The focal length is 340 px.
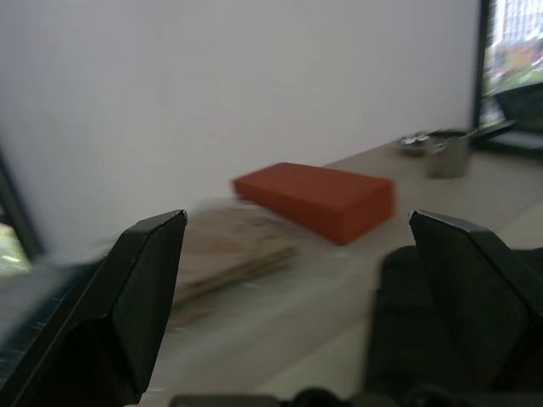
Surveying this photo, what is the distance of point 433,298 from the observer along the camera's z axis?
0.092 meters

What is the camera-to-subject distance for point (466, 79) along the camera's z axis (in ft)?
3.039

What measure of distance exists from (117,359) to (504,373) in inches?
2.95

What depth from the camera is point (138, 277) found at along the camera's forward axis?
2.66 inches

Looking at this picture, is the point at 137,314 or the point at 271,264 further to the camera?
the point at 271,264

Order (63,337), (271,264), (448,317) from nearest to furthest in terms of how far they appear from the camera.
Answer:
(63,337) < (448,317) < (271,264)

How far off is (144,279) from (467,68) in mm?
1099

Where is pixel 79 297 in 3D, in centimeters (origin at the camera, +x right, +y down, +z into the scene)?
(-3.5, 1.7, 6.1)

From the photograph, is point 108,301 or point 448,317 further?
point 448,317

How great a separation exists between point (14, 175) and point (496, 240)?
65.1 cm

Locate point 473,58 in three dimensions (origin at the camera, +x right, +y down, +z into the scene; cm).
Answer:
(56.2, -41.0, 91.8)

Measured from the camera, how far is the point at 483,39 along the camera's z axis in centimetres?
90.4

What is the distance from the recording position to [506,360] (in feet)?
0.211

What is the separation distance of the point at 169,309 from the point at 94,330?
0.029 meters

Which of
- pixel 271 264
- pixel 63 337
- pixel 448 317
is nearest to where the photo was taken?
pixel 63 337

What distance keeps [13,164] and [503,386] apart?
0.656 metres

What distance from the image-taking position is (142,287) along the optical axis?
0.069 m

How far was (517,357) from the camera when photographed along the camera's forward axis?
0.062 metres

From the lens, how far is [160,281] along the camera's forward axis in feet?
0.262

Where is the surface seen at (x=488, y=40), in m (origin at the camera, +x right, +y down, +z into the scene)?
(0.594, -0.454, 0.904)

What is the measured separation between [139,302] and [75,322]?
0.043ft

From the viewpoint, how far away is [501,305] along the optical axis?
0.065m

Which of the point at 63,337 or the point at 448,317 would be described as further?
the point at 448,317
